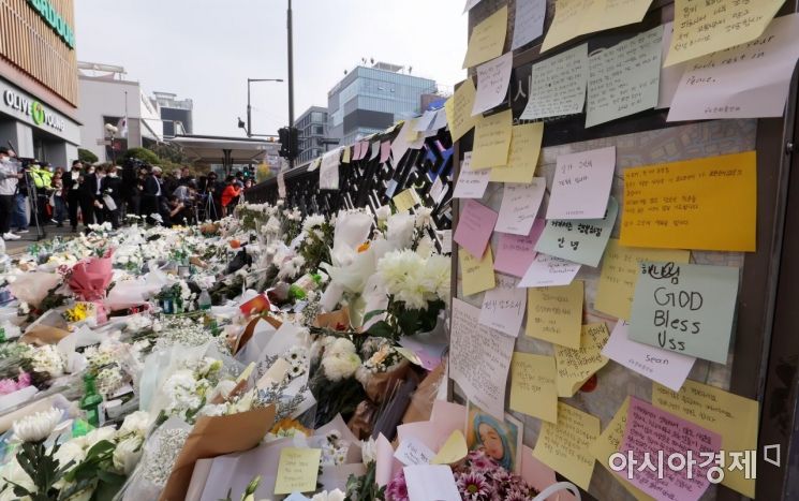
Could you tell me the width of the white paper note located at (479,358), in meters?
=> 0.081 m.
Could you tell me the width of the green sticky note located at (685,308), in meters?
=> 0.071 m.
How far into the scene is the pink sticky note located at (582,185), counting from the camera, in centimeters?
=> 52.0 cm.
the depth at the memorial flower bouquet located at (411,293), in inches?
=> 31.4 in.
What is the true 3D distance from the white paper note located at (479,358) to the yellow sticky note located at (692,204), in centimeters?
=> 31.4 cm.
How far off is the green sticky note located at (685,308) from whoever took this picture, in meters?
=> 0.438 m.
